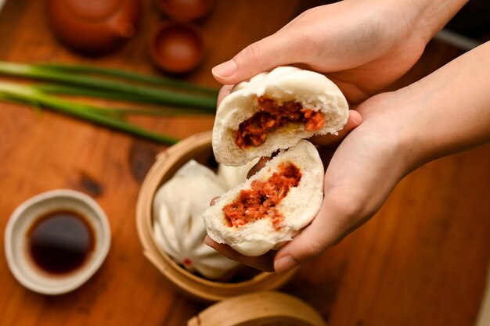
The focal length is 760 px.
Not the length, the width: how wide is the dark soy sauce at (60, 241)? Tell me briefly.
I'd put it at 63 millimetres.
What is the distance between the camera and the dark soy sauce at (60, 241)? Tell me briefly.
Depth: 721 millimetres.
